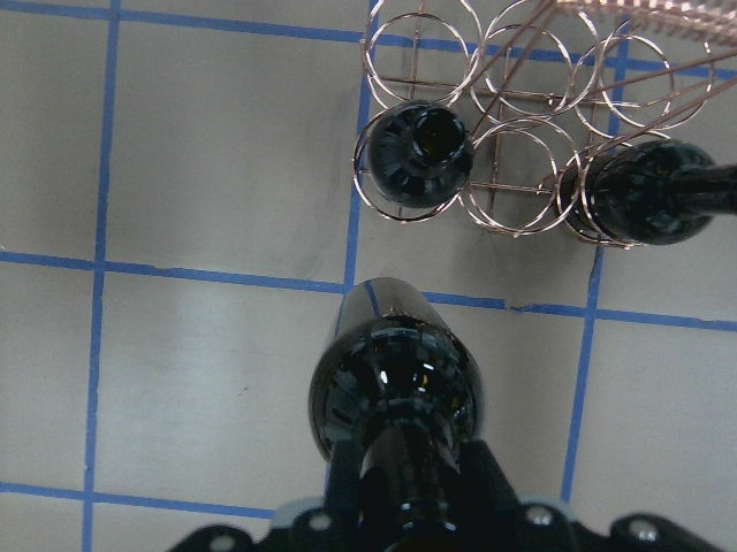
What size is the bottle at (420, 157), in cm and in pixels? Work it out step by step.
True size ≈ 6.7 cm
Opposite edges: (420, 101), (420, 207)
Size in pixels = 207 - 101 = 106 px
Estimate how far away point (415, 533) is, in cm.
11.2
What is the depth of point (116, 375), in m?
0.532
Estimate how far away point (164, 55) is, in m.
0.502
